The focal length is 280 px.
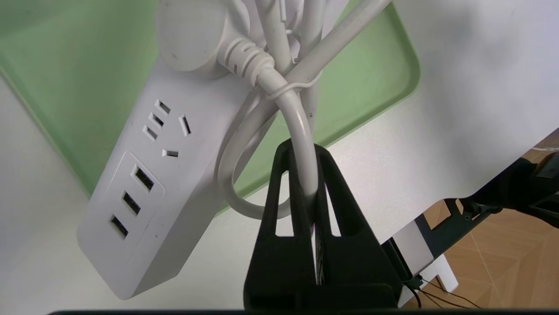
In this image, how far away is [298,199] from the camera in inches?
5.00

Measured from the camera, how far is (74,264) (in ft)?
0.832

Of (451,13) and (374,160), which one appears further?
(451,13)

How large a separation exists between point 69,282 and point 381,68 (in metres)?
0.393

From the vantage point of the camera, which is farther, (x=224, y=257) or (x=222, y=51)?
(x=224, y=257)

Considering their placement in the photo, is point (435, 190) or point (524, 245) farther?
point (524, 245)

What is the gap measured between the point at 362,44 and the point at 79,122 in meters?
0.306

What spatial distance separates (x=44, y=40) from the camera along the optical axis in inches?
9.64

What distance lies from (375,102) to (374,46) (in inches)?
2.63

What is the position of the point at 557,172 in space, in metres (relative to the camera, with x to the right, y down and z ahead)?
(0.368, 0.018, 0.370)

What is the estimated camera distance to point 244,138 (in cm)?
14.6

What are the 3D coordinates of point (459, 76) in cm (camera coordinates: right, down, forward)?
(24.0, -11.0, 37.2)

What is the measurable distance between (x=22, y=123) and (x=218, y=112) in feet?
0.694

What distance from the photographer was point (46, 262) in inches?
9.77

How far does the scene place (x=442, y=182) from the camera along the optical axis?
1.200ft

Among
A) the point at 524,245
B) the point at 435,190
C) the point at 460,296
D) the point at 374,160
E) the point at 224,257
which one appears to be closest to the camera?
the point at 224,257

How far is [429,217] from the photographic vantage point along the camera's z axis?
0.482 metres

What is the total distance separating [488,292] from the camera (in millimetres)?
1221

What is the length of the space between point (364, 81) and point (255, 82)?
0.239 meters

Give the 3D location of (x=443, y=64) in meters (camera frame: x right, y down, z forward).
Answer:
(0.214, -0.123, 0.365)

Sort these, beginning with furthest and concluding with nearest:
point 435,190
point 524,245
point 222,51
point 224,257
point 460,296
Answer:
point 524,245 > point 460,296 > point 435,190 > point 224,257 > point 222,51

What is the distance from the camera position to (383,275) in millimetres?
90

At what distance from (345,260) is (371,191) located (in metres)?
0.257
